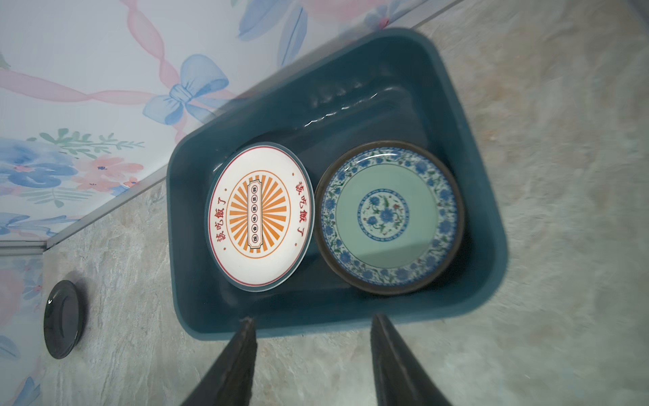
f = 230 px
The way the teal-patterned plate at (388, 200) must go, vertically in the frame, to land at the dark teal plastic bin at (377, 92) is up.
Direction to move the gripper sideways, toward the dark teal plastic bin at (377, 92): right.
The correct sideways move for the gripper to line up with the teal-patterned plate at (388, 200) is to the right.
